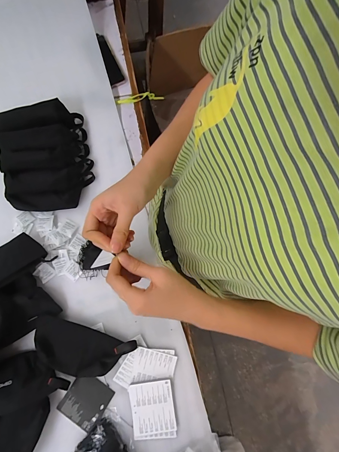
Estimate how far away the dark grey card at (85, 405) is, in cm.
52.5
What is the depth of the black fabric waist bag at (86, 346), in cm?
51.9
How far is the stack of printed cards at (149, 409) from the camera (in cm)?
51.5
